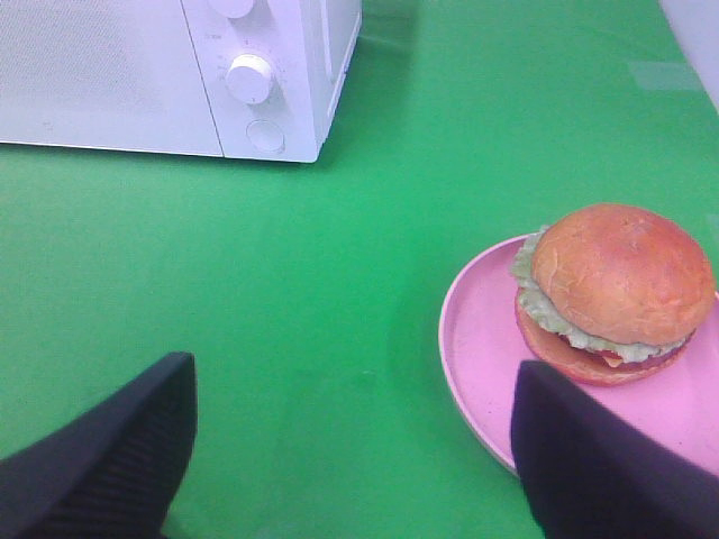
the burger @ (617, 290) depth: 0.293 meters.
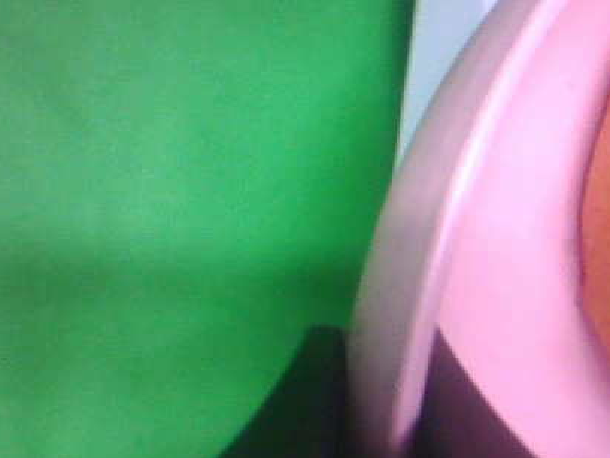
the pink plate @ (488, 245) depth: 0.132 meters.
